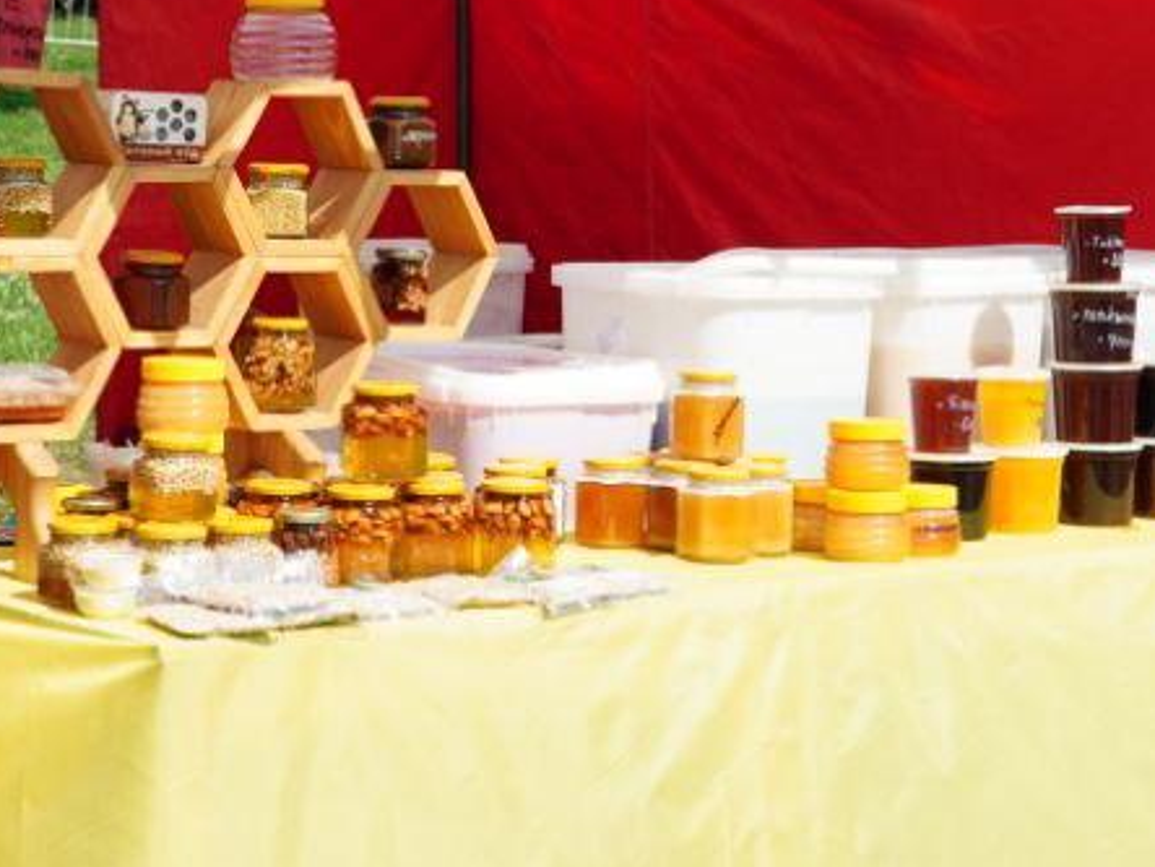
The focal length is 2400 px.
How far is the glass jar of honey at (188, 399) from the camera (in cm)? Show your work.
Endpoints: (136, 398), (229, 398)
Real size ≈ 10.6 cm
Size in the image = 229 - 136 = 93 px
Distance from the camera = focal length × real size / size in the image = 2400 × 10.6 / 93 = 273.5 cm
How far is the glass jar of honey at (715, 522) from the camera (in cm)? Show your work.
Endpoints: (715, 467), (715, 564)
Real size ≈ 11.5 cm
Size in the image = 564 - 467 = 97 px
Distance from the camera = focal length × real size / size in the image = 2400 × 11.5 / 97 = 284.5 cm
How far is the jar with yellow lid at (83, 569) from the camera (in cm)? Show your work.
Endpoints: (91, 510), (91, 617)
Real size ≈ 11.0 cm
Size in the image = 617 - 510 = 107 px
Distance from the camera = focal length × real size / size in the image = 2400 × 11.0 / 107 = 246.7 cm
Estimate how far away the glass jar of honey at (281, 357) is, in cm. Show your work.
Endpoints: (277, 315), (277, 413)
Real size ≈ 11.9 cm
Size in the image = 413 - 315 = 98 px
Distance from the camera = focal length × real size / size in the image = 2400 × 11.9 / 98 = 291.4 cm
